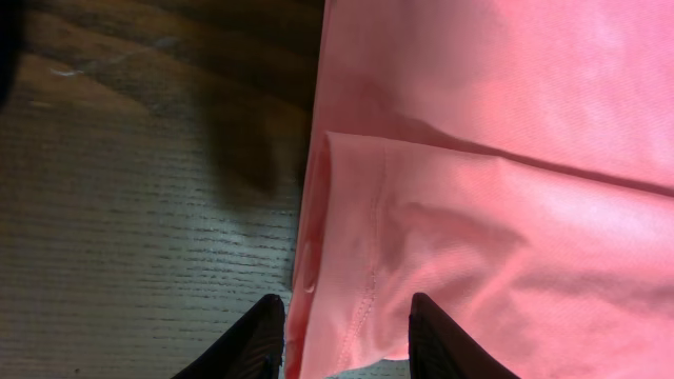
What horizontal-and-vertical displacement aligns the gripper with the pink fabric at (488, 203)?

right: 5.9 cm / up: 0.8 cm

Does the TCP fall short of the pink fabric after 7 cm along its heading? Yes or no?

no

